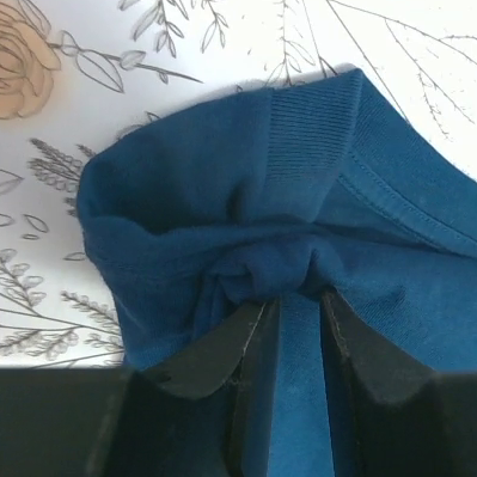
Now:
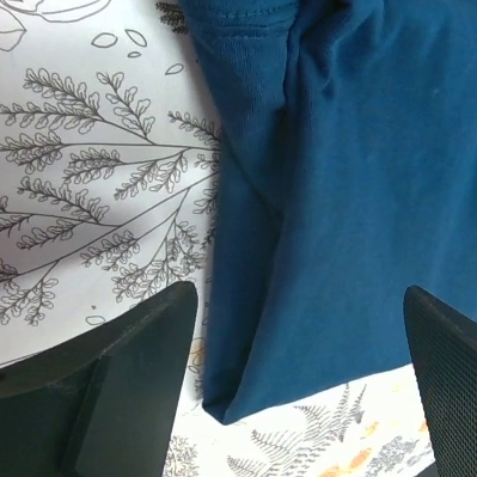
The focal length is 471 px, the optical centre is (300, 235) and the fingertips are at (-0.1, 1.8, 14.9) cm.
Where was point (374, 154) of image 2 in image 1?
[298, 386]
